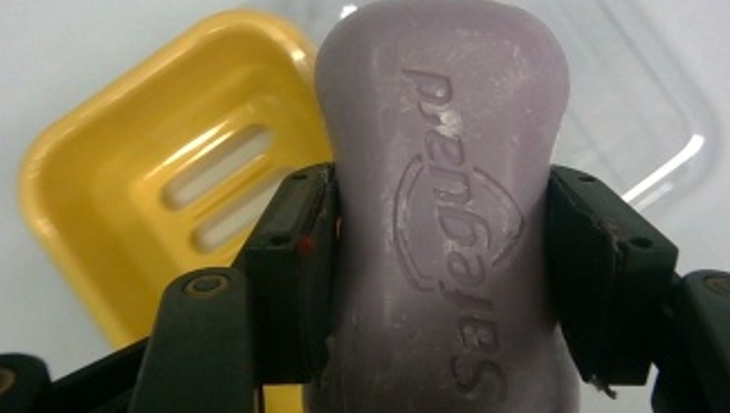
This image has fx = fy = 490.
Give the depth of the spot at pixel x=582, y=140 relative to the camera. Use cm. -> Close to 16.5 cm.
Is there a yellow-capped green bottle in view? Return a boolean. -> false
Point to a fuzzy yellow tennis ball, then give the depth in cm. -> I can't see the fuzzy yellow tennis ball here.
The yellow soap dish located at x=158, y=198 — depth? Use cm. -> It's roughly 16.3 cm from the lens.
